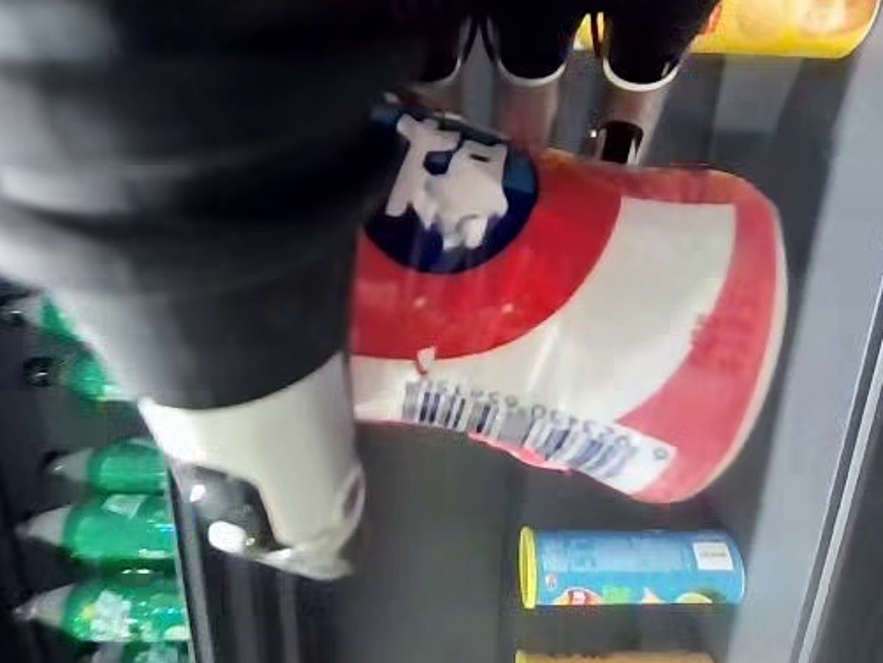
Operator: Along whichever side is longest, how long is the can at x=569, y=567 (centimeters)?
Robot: 20.8
